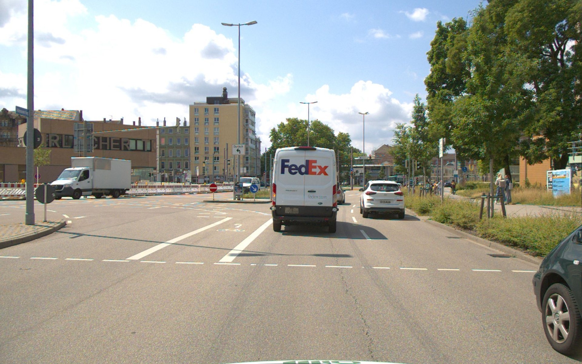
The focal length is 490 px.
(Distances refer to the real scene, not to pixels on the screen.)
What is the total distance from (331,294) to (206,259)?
3.68 m

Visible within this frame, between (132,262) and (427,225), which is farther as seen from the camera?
(427,225)

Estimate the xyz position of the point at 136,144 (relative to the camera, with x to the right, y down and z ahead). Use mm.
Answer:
(-18908, -3917, 58056)

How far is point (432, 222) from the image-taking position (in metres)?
19.7

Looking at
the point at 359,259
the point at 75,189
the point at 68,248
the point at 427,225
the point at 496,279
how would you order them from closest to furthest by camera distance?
1. the point at 496,279
2. the point at 359,259
3. the point at 68,248
4. the point at 427,225
5. the point at 75,189

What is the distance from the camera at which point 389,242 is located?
13.1m

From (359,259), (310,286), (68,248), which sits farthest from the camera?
(68,248)

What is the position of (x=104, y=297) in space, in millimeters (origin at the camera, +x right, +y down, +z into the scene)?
(-2537, 1494, 6489)

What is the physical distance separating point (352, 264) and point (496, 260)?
315cm

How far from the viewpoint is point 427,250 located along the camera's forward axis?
11.7m

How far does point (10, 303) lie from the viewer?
19.7 feet

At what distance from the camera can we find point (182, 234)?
14042 millimetres

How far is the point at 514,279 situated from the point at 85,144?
1563 inches

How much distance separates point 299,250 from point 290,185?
3282mm

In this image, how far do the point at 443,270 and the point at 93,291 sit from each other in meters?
5.93

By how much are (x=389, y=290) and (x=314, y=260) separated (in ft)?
9.38

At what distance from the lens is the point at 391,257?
34.5 feet

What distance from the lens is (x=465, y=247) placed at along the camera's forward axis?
39.9 feet

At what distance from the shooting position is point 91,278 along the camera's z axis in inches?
305

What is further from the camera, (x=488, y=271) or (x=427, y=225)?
(x=427, y=225)

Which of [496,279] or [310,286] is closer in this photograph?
[310,286]

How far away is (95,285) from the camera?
713 cm

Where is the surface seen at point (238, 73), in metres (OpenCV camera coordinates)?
(-4.09, -7.17, 35.06)
